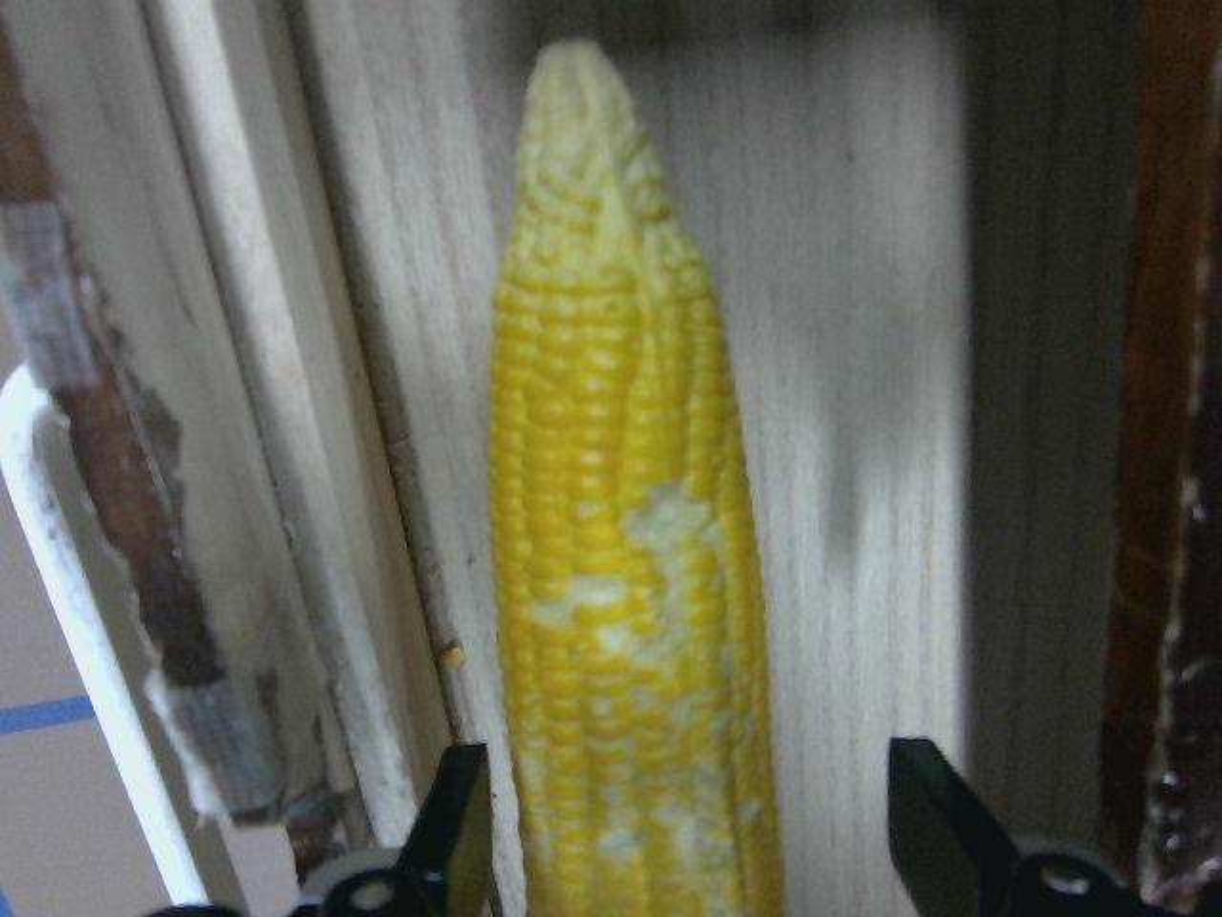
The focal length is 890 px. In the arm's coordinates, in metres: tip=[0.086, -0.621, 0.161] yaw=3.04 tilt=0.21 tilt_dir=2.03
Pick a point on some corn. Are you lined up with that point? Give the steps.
Corn: at (631, 597)
Where the gripper would land: (684, 779)
Gap right in the image ≈ -0.013 m
Gap up in the image ≈ 0.053 m
Image right, in the arm's axes = (cos(yaw), sin(yaw)) = (cos(3.04), sin(3.04)) = (-0.995, 0.101)
Image up, in the arm's axes = (-sin(yaw), cos(yaw)) = (-0.101, -0.995)
Move = gap right × image right + gap up × image up = -0.013 × (-0.995, 0.101) + 0.053 × (-0.101, -0.995) = (0.008, -0.054) m
Goal = tip + move = (0.086, -0.621) + (0.008, -0.054) = (0.094, -0.675) m
Length of the move = √(0.008² + (-0.054)²) = 0.055 m
Lined up (within 0.02 m)? 0.055 ≥ 0.02, so no
